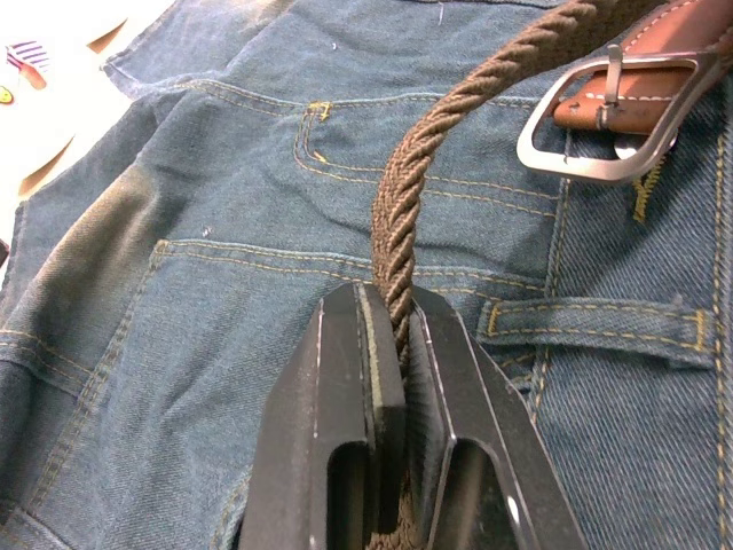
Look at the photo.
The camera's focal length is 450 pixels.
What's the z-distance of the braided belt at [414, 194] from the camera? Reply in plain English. The depth is 0.08 m.
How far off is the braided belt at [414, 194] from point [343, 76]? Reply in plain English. Close to 0.17 m.
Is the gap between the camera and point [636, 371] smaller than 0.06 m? No.
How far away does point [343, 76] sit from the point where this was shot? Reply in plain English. Roughly 0.23 m.
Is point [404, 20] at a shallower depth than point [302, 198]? No.
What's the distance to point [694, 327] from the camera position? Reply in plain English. Approximately 0.10 m.
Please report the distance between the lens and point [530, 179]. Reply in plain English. 0.14 m.
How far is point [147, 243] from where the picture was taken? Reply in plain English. It's about 0.21 m away.
